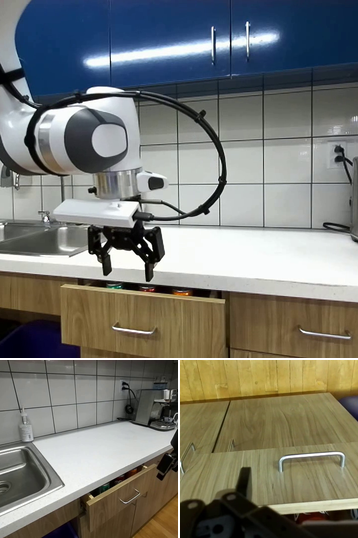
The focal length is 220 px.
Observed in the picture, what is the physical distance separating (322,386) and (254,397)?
0.324 m

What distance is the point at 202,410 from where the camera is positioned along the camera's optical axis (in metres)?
0.871

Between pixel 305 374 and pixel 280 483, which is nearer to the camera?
pixel 280 483

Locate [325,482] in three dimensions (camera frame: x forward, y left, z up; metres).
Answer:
(0.328, -0.085, -0.050)

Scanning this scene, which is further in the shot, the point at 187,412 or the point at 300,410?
the point at 187,412

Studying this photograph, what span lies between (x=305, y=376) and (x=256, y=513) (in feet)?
3.247

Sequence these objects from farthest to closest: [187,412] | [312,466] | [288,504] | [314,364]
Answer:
[314,364] > [187,412] > [312,466] > [288,504]

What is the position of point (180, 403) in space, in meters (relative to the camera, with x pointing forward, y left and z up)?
(1.036, 0.418, 0.215)

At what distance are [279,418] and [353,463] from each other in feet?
1.375

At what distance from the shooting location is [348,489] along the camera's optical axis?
0.309 m

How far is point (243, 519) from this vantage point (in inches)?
3.71

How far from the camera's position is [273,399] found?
923 mm

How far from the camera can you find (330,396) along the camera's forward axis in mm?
898

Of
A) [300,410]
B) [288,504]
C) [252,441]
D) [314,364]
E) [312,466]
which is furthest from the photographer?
[314,364]

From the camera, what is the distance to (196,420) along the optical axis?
78.0 centimetres

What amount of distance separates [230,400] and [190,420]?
0.297m

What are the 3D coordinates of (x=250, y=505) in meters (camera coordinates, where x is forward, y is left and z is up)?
(0.104, 0.009, -0.027)

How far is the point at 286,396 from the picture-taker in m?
0.941

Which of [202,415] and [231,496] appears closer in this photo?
[231,496]

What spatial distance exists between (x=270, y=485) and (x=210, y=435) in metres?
0.397

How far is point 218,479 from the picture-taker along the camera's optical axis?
0.354m

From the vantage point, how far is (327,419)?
0.712 m

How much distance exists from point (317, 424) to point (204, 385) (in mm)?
588
